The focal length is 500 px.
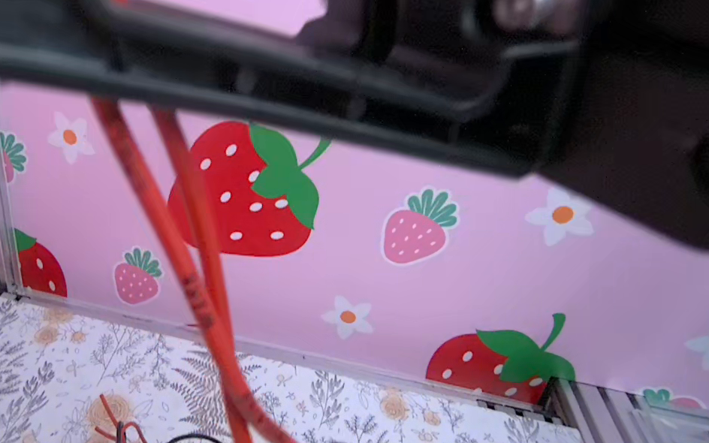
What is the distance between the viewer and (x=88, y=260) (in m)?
0.628

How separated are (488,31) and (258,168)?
0.500 metres

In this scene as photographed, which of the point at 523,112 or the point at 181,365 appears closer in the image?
the point at 523,112

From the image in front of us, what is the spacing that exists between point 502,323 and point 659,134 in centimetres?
58.9

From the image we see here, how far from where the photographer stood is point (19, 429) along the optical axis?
0.445m

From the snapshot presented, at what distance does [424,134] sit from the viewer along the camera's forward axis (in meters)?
0.073

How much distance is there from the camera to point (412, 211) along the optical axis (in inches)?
22.64

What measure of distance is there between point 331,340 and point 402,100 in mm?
617

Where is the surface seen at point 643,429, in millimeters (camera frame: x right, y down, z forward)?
(286, 198, 629)

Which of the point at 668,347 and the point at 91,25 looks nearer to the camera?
the point at 91,25

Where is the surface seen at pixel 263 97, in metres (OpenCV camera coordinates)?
(-0.012, -0.014, 0.061)

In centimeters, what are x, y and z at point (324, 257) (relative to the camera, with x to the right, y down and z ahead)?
(-4.2, 3.9, 60.6)

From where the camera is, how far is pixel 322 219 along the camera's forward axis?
584mm

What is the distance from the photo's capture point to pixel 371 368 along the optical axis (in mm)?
678

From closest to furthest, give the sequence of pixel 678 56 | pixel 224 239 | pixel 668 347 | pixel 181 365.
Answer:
pixel 678 56 < pixel 181 365 < pixel 224 239 < pixel 668 347

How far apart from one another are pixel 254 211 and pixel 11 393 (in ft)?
1.043

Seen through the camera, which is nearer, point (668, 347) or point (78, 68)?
point (78, 68)

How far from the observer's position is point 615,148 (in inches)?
3.06

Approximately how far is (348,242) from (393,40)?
1.682 ft

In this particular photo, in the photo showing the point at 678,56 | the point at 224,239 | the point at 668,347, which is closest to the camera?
the point at 678,56

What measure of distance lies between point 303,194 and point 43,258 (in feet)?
1.265

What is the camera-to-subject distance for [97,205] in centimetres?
58.7

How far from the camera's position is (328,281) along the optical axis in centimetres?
62.2
